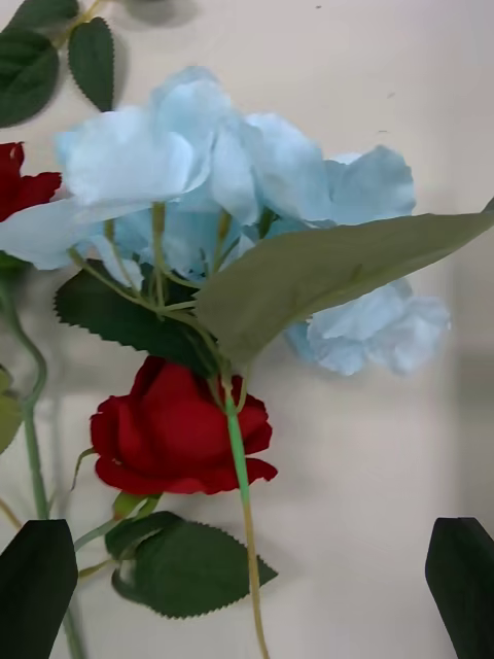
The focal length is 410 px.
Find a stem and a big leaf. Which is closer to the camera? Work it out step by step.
Stem: at (237, 449), depth ≈ 19.0 cm
Big leaf: at (28, 69), depth ≈ 24.8 cm
Comparison: 19.0 < 24.8
Closer: stem
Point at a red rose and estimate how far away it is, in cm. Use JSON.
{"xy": [169, 426], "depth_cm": 18.9}
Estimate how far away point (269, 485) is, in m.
0.226
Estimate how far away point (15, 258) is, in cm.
22.1
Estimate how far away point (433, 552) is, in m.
0.097
